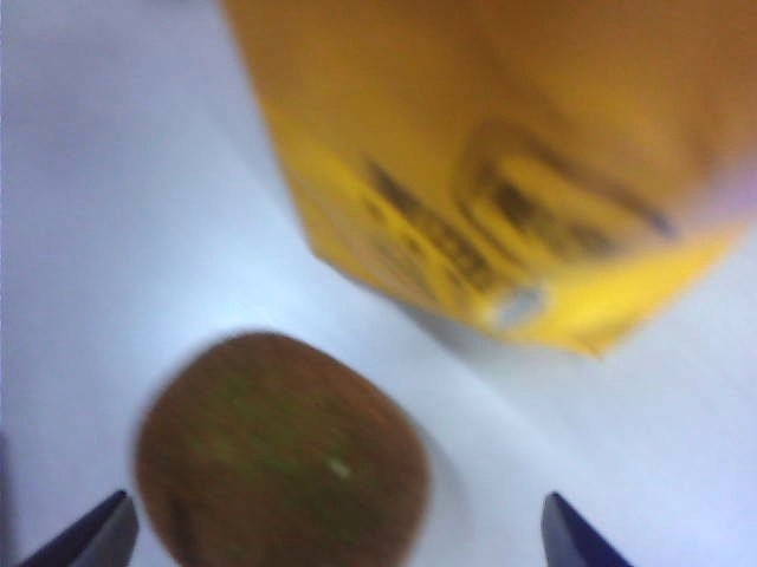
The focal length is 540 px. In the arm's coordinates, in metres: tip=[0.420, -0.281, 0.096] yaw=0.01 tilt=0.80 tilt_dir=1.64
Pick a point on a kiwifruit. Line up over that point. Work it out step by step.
Kiwifruit: at (282, 455)
Where the gripper would land: (351, 490)
Gap right in the picture: about -0.015 m
Gap up in the picture: about 0.006 m
Picture right, in the arm's axes = (cos(yaw), sin(yaw)) = (cos(0.01), sin(0.01)) = (1.000, 0.010)
Picture up, in the arm's axes = (-sin(yaw), cos(yaw)) = (-0.010, 1.000)
Move = gap right * picture right + gap up * picture up = -0.015 * (1.000, 0.010) + 0.006 * (-0.010, 1.000) = (-0.015, 0.006) m
Goal = tip + move = (0.420, -0.281) + (-0.015, 0.006) = (0.405, -0.275) m
Distance to move = sqrt((-0.015)^2 + 0.006^2) = 0.016 m
Lined up before moving (within 0.02 m)? 0.016 < 0.02, so yes
